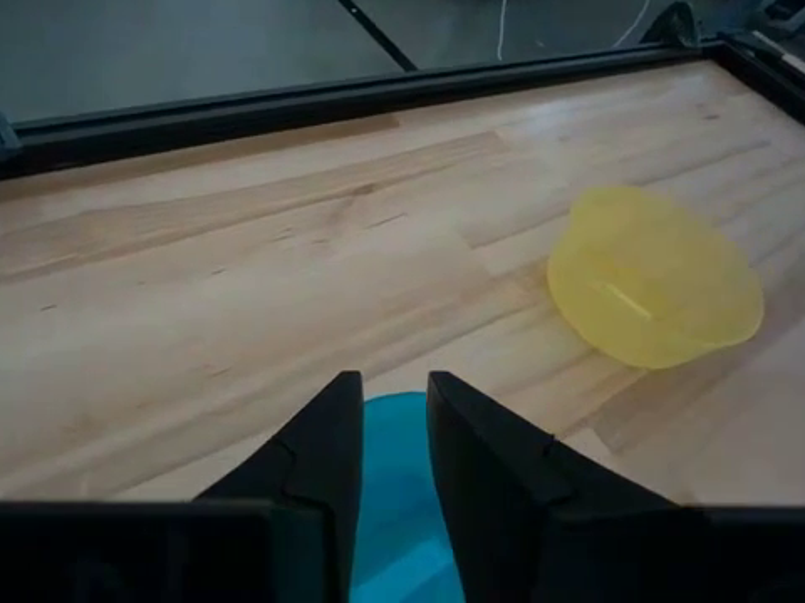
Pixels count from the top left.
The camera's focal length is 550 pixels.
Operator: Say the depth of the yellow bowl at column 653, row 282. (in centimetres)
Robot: 36.5 cm.
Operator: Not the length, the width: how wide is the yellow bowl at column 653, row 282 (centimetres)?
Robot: My estimate is 11.3 cm.
